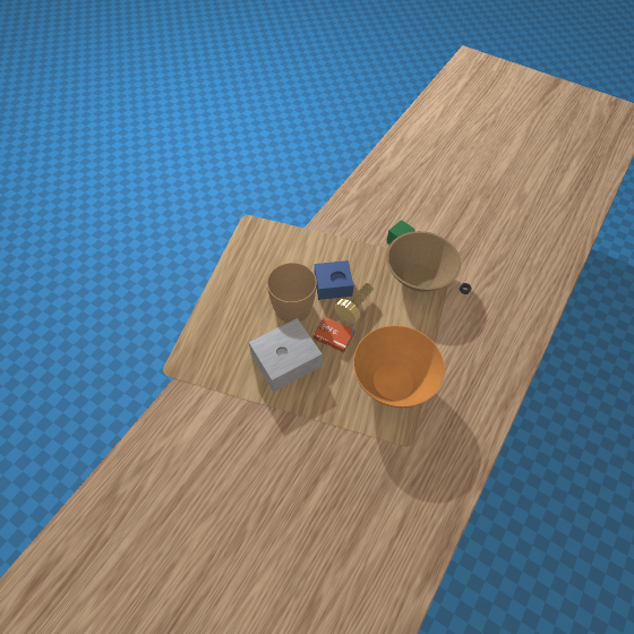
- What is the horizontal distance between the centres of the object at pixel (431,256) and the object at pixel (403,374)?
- 9.3 inches
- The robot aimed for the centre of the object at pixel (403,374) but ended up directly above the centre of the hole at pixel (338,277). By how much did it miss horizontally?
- 8.6 inches
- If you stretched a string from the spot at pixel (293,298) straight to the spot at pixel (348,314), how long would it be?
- 4.5 inches
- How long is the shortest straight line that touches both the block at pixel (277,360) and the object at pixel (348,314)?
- 2.9 inches
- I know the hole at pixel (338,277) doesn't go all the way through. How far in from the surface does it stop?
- 0.3 inches
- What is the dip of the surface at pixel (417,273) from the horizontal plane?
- 0 degrees
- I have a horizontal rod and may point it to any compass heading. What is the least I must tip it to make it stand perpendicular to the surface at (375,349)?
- 33 degrees
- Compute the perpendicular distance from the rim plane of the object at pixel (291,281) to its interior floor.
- 2.9 inches
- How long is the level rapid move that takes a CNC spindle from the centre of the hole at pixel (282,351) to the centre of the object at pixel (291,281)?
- 4.8 inches
